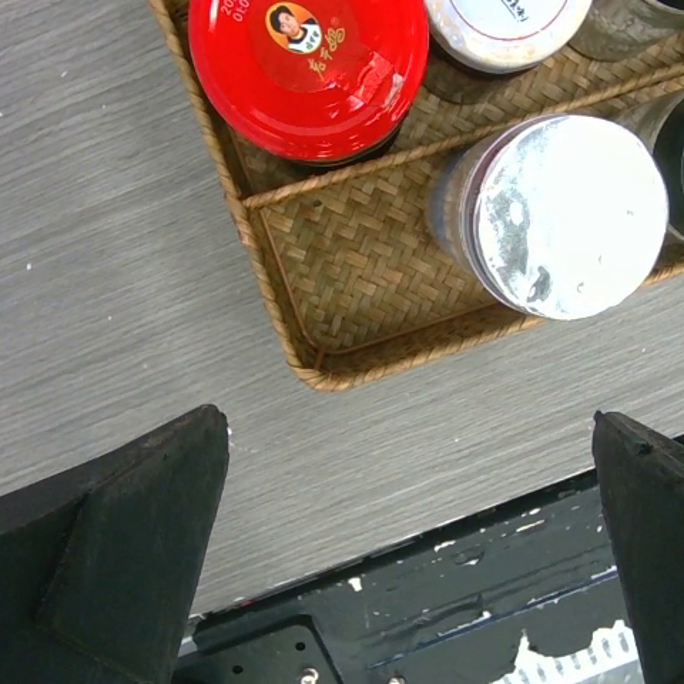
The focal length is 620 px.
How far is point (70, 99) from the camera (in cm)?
29.0
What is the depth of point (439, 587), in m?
0.367
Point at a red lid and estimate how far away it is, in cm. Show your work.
Location: (307, 64)
Opposite edges: (201, 81), (421, 81)
Apparent size = 421 − 201 = 220 px
Actual size ≈ 6.0 cm
Depth = focal length × actual size ÷ apparent size = 620 × 6.0 ÷ 220 = 16.9 cm
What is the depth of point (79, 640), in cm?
8.4
